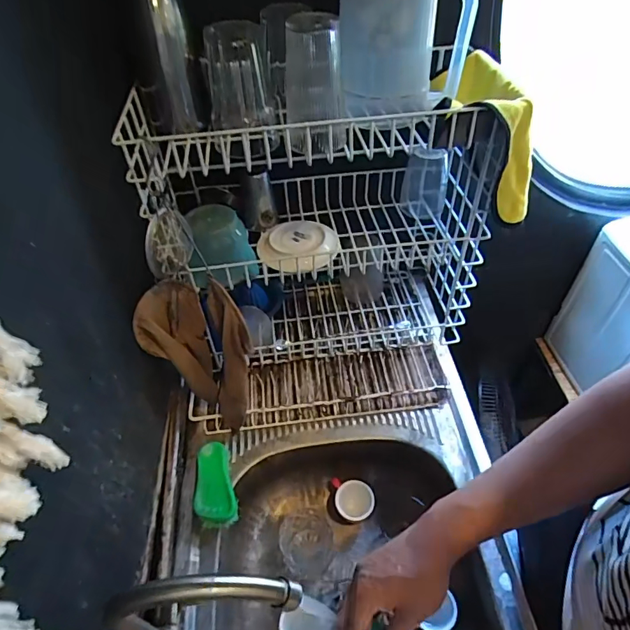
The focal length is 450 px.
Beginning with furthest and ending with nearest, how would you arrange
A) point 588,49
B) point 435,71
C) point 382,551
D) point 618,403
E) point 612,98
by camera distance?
point 612,98, point 588,49, point 435,71, point 382,551, point 618,403

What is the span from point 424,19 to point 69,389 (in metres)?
0.636

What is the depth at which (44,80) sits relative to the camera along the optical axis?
0.627m

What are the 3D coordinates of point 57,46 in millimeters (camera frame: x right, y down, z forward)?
(-336, -350, 592)

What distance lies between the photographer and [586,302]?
1.053 meters

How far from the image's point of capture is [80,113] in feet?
2.178

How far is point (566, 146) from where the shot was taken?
3.923 feet

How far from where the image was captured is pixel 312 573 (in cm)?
72.2

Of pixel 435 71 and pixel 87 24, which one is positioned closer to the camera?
pixel 87 24

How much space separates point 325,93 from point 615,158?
1077 mm

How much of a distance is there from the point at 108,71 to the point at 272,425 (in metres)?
0.577

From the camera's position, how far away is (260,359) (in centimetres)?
82.8

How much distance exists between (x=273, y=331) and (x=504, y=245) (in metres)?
0.548

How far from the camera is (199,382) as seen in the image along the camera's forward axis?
2.316 ft

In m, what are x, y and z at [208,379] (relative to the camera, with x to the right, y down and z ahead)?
(-0.170, 0.102, 0.722)

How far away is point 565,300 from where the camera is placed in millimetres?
1134

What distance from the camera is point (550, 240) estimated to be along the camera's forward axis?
100.6 cm

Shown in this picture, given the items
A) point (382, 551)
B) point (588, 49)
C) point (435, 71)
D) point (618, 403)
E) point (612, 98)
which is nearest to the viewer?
point (618, 403)

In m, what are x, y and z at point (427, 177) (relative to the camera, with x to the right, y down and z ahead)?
(0.204, -0.249, 0.823)

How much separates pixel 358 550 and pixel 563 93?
42.11 inches

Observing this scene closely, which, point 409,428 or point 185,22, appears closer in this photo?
point 185,22

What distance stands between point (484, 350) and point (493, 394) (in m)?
0.153
